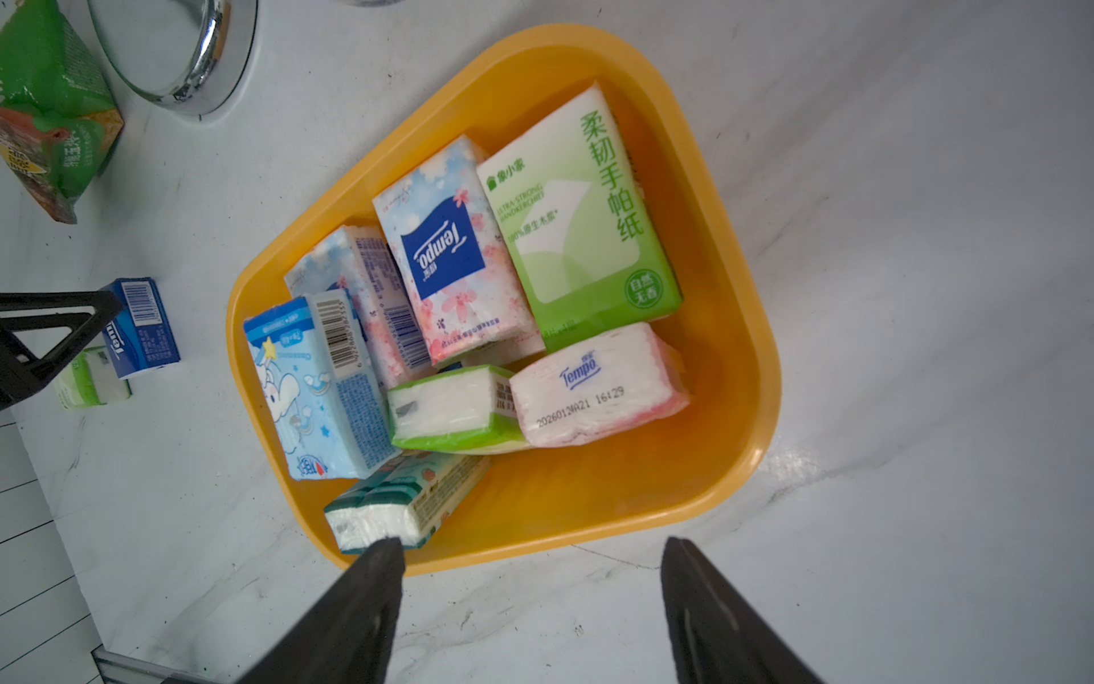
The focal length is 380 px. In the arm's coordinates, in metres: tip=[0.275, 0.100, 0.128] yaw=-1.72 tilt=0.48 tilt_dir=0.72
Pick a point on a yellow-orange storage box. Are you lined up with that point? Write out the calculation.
Yellow-orange storage box: at (591, 503)
Where the gripper would land: (615, 410)
Error right in the picture ≈ -0.001 m
Error up in the picture ≈ -0.021 m
Picture right, in the arm's axes = (cos(yaw), sin(yaw)) = (cos(-1.72), sin(-1.72)) = (-0.149, -0.989)
Picture up, in the arm's axes = (-sin(yaw), cos(yaw)) = (0.989, -0.149)
Move = error right × picture right + error up × picture up = -0.001 × (-0.149, -0.989) + (-0.021) × (0.989, -0.149) = (-0.021, 0.004) m
Target = tip + move = (0.275, 0.100) + (-0.021, 0.004) = (0.254, 0.104) m
Distance to move = √((-0.021)² + 0.004²) = 0.021 m
Lined up (within 0.02 m)? 0.021 ≥ 0.02, so no
